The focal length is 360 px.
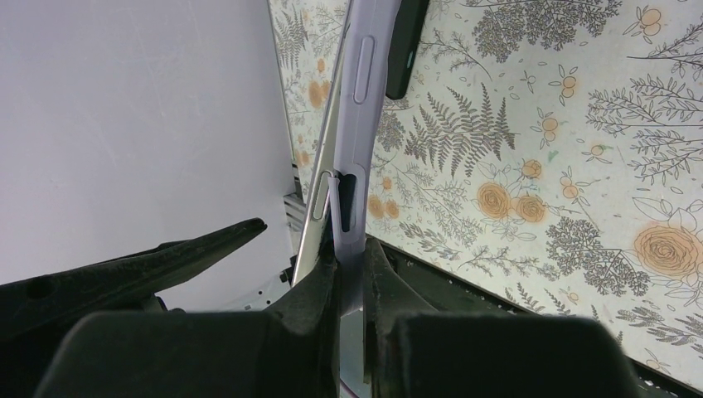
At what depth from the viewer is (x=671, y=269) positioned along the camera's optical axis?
263 mm

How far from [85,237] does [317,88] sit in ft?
1.645

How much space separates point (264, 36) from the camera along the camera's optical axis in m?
0.755

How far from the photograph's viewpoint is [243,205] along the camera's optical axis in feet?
2.665

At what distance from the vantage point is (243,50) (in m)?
0.735

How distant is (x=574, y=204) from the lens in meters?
0.308

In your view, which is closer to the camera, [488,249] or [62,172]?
[488,249]

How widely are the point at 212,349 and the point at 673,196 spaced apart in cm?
32.2

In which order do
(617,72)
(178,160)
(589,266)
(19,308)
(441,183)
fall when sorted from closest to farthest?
1. (19,308)
2. (617,72)
3. (589,266)
4. (441,183)
5. (178,160)

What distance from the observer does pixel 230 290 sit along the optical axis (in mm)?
839

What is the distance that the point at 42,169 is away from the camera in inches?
23.22

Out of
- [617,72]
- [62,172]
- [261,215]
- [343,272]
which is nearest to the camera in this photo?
[343,272]

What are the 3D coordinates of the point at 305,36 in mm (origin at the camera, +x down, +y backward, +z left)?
(-269, -579, 80)

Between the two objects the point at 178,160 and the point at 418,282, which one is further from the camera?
the point at 178,160

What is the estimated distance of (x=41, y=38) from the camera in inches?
21.81

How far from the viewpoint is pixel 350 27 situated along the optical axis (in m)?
0.096

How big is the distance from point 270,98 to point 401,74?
0.455 metres

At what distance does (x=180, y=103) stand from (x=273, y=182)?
0.842 ft

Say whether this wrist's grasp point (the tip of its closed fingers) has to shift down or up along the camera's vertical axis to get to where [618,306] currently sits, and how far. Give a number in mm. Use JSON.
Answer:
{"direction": "down", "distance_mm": 70}

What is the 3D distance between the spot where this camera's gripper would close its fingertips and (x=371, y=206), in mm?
416

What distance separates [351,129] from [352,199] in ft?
0.074

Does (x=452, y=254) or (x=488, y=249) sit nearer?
(x=488, y=249)

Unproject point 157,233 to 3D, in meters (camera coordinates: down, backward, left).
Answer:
(0.061, -0.718, 0.397)

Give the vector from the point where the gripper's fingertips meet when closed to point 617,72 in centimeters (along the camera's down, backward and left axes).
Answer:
(-11.2, -10.6, -19.0)

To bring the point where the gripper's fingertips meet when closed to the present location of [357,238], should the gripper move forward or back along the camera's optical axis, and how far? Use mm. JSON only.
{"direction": "back", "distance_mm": 29}

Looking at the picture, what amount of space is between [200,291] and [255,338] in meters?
0.854

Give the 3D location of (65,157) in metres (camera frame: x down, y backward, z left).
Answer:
(-0.078, -0.603, 0.494)
